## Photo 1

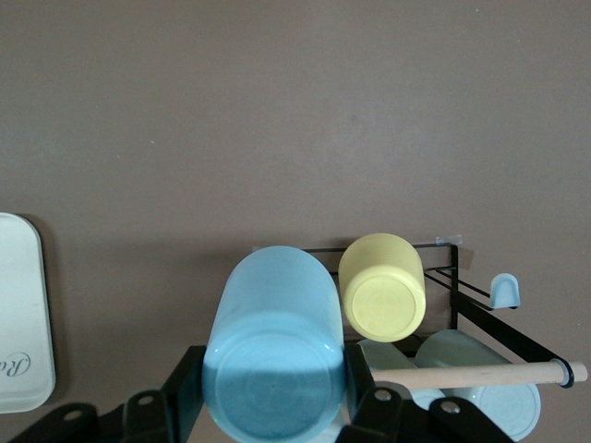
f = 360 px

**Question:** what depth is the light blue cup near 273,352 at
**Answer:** 12.8 centimeters.

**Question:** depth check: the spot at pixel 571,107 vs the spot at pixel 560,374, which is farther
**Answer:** The spot at pixel 571,107.

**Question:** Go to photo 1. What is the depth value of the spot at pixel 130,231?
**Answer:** 39.3 centimeters.

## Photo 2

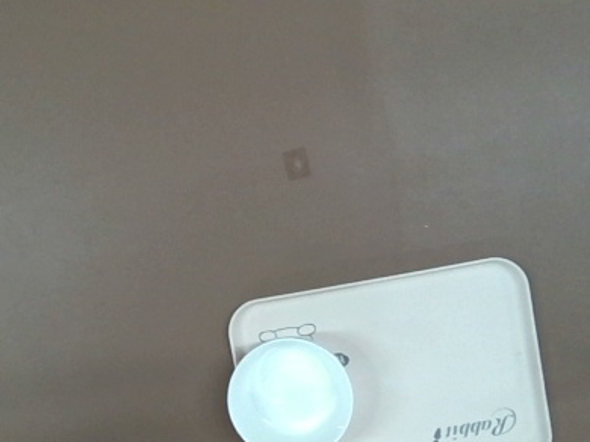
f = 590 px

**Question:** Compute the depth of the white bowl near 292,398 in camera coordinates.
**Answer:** 58.4 centimeters.

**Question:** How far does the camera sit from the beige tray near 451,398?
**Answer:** 59.8 centimeters.

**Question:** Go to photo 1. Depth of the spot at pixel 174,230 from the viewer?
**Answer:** 39.6 centimeters.

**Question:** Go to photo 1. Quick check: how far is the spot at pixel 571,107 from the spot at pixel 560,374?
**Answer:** 31.7 centimeters.

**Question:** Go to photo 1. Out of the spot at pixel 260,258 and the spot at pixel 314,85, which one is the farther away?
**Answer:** The spot at pixel 314,85.

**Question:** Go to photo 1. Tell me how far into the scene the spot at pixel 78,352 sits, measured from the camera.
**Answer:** 40.4 centimeters.

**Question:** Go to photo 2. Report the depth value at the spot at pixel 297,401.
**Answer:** 58.4 centimeters.

